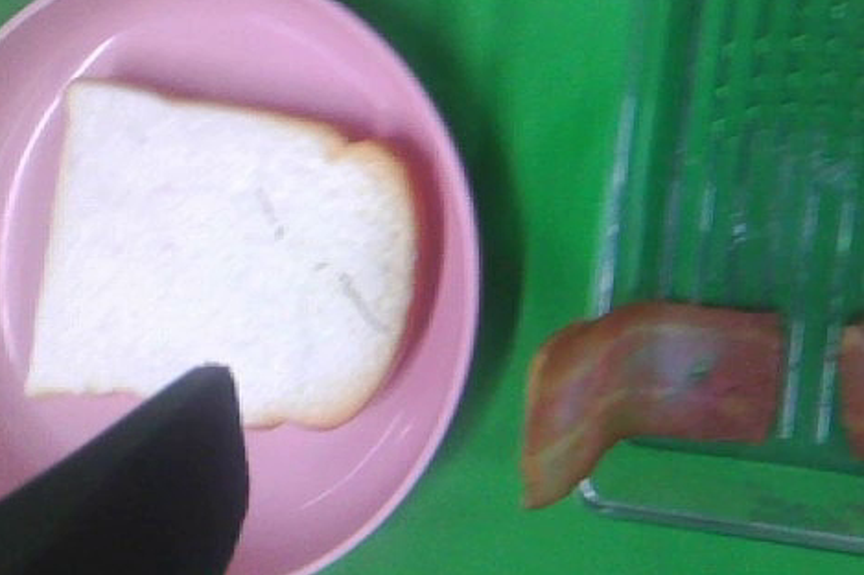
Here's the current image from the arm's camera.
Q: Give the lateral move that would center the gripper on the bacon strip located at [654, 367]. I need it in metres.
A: right: 0.035
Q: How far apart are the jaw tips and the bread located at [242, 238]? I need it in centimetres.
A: 20.6
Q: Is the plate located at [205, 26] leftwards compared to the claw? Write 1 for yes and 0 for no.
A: 1
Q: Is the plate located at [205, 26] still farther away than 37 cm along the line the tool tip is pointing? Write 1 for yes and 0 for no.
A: 0
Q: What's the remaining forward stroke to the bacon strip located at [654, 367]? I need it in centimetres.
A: 15.3
